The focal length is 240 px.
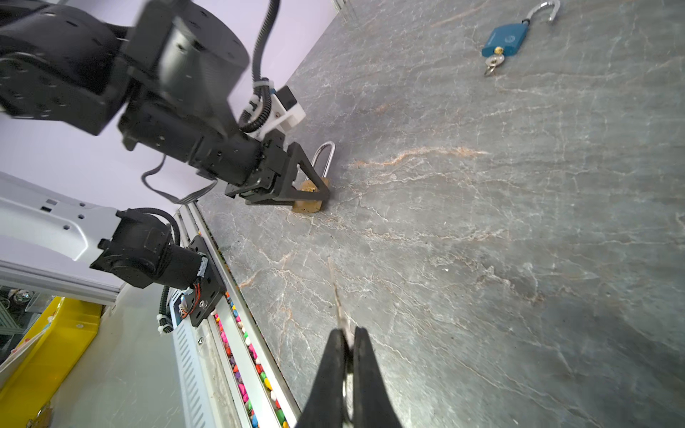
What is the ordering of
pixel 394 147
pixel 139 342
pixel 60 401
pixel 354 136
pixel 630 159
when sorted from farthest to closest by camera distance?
pixel 60 401
pixel 139 342
pixel 354 136
pixel 394 147
pixel 630 159

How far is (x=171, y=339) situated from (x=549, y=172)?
0.56 metres

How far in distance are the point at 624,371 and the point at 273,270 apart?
33.2cm

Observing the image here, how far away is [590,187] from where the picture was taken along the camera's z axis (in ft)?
0.61

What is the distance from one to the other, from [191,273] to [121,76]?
0.32 m

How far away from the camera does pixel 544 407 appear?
14.7cm

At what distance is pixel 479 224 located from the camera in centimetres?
21.7

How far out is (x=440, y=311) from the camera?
0.20m

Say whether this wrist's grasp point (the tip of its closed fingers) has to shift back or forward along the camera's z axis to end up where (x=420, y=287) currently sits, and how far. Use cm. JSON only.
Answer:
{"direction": "forward", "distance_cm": 12.6}

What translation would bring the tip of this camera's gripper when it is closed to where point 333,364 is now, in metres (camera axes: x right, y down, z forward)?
(-0.003, -0.005, -0.022)

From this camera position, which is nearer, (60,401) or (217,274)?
(217,274)

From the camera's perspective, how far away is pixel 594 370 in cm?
14.3

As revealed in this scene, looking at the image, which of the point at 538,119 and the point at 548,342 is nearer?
the point at 548,342

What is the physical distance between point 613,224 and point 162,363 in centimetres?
57.2

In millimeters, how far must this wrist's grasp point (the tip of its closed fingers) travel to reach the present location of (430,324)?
136

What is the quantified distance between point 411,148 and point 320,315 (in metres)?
0.22

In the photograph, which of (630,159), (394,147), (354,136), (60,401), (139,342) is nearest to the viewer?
(630,159)

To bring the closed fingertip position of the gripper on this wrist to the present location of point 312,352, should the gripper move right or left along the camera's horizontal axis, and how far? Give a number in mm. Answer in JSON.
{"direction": "left", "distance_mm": 34}

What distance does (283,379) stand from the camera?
26.0 cm

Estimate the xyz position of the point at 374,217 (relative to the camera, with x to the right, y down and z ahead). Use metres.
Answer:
(0.033, 0.013, 0.286)

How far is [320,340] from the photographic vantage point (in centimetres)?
25.0

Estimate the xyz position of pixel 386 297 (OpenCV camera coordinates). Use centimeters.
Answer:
(3.9, 8.4, 23.3)

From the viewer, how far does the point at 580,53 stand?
0.24m

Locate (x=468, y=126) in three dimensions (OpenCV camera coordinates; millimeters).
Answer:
(139, -84, 273)

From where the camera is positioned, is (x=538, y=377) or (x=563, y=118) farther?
(x=563, y=118)

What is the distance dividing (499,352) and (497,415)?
0.116 ft

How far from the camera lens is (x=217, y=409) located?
28.1 centimetres
